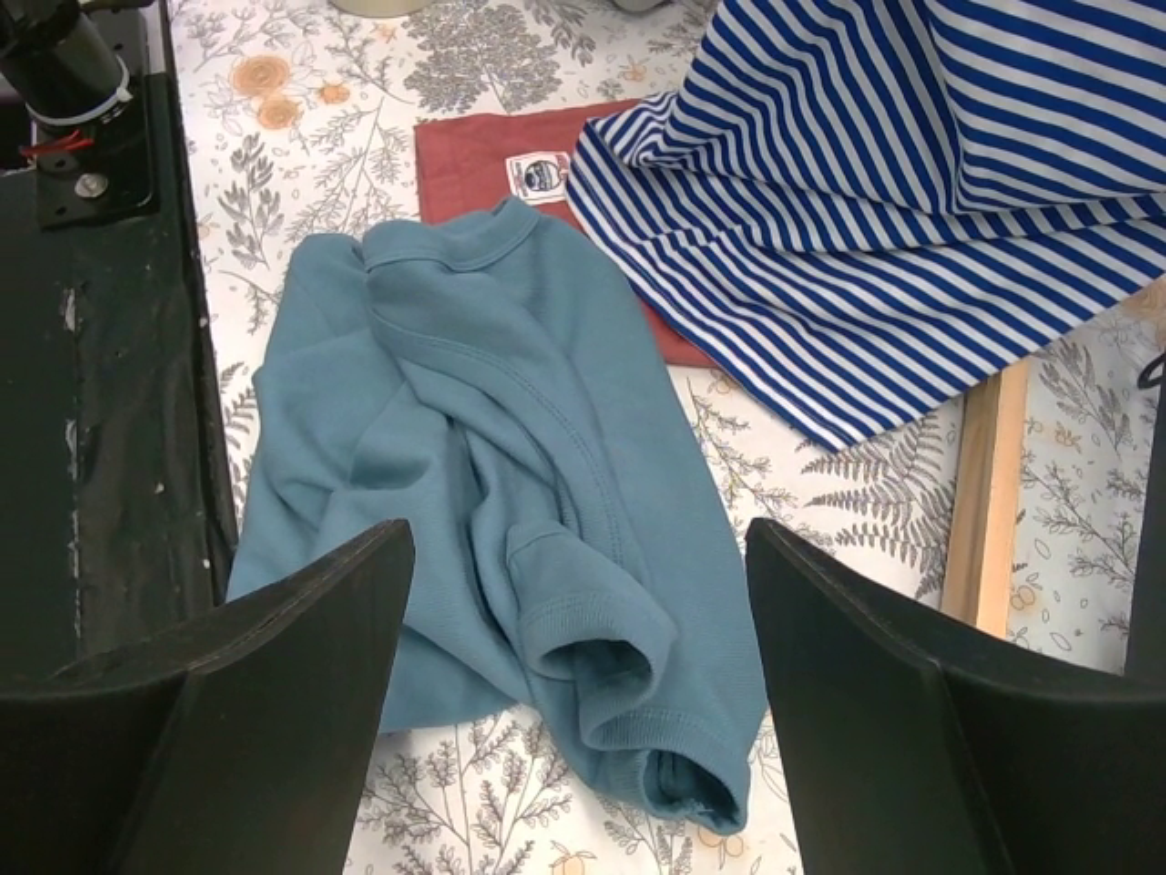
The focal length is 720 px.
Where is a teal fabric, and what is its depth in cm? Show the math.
Location: (463, 381)
Edge pixels: (462, 721), (604, 257)
Apparent size = √((604 − 462)² + (721 − 257)²) = 485 px
Actual size ≈ 24.3 cm
Depth = focal length × actual size ÷ apparent size = 720 × 24.3 ÷ 485 = 36.1 cm
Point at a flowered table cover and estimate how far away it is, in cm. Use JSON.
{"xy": [305, 95], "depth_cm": 47.8}
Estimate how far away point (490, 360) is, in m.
0.343
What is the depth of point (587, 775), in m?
0.297
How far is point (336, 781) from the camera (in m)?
0.105
